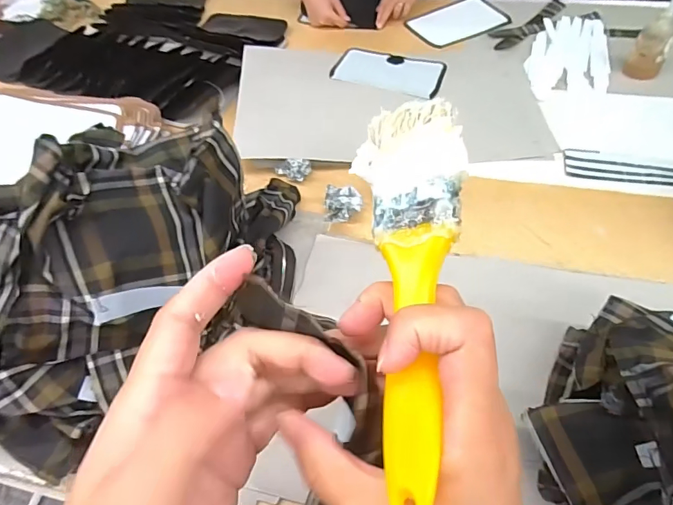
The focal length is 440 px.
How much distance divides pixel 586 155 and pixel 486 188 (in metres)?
0.198

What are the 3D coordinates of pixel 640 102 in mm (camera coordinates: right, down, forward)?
(570, -280, 834)

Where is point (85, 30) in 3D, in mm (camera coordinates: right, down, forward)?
(-590, -521, 1049)

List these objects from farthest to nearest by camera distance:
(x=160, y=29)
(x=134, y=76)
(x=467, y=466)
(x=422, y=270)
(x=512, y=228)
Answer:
(x=160, y=29) > (x=134, y=76) > (x=512, y=228) > (x=422, y=270) > (x=467, y=466)

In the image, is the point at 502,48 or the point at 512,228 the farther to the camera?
the point at 502,48

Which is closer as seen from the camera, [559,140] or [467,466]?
[467,466]

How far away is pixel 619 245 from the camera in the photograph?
64.0 centimetres

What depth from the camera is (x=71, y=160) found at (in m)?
0.428

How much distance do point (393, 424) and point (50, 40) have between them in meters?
1.240

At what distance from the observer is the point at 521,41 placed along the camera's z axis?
0.987m

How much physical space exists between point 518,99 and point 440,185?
31.65 inches

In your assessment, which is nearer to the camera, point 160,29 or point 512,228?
point 512,228

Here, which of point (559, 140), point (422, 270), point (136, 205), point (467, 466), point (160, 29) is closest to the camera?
point (467, 466)

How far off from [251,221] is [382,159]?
0.445 meters

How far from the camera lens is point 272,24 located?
1068mm

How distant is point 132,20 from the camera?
1.046 m

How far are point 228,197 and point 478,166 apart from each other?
1.443 feet

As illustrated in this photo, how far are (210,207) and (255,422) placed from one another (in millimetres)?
341

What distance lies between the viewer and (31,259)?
0.384 m

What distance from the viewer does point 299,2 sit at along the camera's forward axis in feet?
3.626

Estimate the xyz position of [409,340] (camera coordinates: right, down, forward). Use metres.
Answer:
(0.025, 0.030, 0.150)

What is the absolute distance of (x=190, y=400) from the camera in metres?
0.151

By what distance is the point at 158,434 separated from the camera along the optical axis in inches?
5.65
